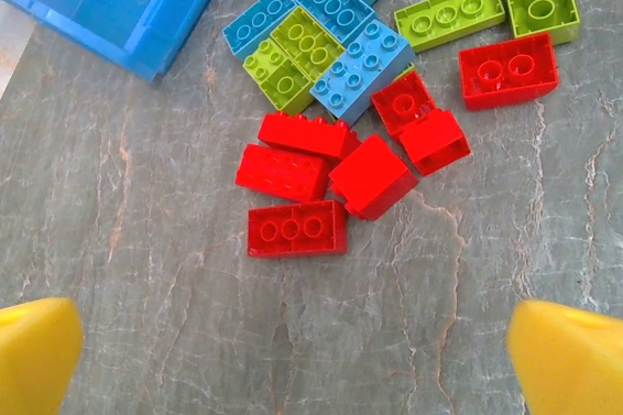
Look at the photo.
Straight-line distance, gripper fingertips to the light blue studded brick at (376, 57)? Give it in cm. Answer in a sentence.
From the fingertips, the distance to the light blue studded brick at (376, 57) comes to 20.4 centimetres.
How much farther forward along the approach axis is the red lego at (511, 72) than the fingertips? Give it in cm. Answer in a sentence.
The along-axis distance from the fingertips to the red lego at (511, 72) works out to 17.3 centimetres.
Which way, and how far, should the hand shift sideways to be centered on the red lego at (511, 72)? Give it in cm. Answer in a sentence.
Compared with the fingertips, the red lego at (511, 72) sits off to the side by 12.2 centimetres right.
